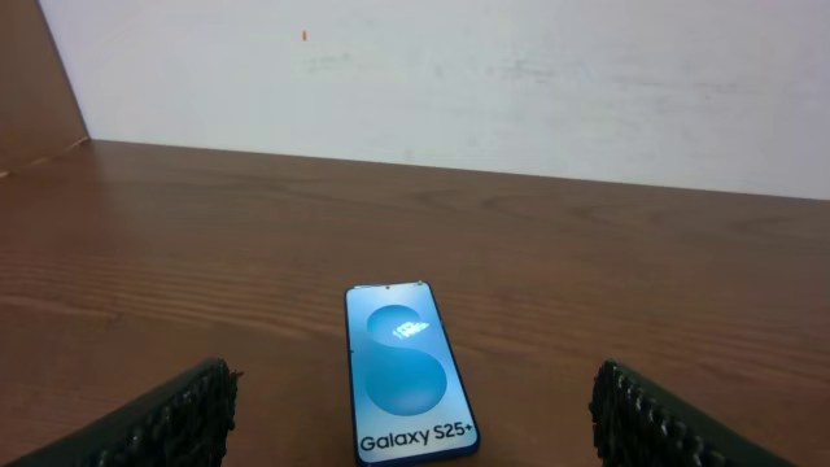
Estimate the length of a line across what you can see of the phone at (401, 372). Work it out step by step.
Physical size ≈ 7.4 cm
Opposite edges: (350, 377), (457, 368)
Size in pixels = √((457 - 350)² + (377 - 368)²) = 107 px
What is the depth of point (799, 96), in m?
0.533
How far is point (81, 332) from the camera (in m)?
0.315
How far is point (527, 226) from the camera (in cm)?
48.7
